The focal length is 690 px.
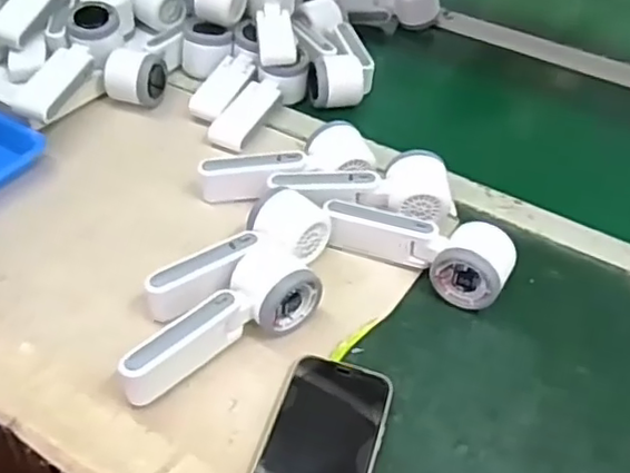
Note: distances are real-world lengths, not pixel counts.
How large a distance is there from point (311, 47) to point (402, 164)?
0.819 ft

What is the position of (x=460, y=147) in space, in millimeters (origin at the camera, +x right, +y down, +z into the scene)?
(424, -260, 2018)

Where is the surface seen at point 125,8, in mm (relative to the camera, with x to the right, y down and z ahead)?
(-226, -271, 818)

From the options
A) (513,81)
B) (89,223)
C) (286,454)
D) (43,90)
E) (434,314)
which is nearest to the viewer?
(286,454)

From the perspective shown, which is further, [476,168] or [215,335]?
[476,168]

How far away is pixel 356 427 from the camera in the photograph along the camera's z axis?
0.490 meters

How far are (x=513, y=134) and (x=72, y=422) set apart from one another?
1650mm

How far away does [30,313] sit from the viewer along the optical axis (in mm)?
566

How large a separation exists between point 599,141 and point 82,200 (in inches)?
59.91

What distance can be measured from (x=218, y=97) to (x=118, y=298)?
29.1 cm

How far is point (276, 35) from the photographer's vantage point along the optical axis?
0.805 meters

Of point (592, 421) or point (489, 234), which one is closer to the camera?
point (592, 421)

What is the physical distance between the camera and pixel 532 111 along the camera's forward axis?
1.854 metres

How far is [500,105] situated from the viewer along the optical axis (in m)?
1.911

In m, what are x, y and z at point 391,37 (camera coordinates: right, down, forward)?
(0.112, -0.292, 1.012)

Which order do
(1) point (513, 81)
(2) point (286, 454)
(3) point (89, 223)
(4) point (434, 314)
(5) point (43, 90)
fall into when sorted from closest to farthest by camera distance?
(2) point (286, 454)
(4) point (434, 314)
(3) point (89, 223)
(5) point (43, 90)
(1) point (513, 81)

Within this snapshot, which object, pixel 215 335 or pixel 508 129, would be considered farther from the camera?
pixel 508 129

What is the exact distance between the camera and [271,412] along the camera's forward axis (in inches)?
19.85

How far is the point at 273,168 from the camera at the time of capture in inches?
26.19

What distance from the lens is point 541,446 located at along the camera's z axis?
497 mm

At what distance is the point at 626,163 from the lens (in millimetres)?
1842

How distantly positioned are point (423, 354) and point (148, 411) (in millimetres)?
217

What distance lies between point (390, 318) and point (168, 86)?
41.1 cm
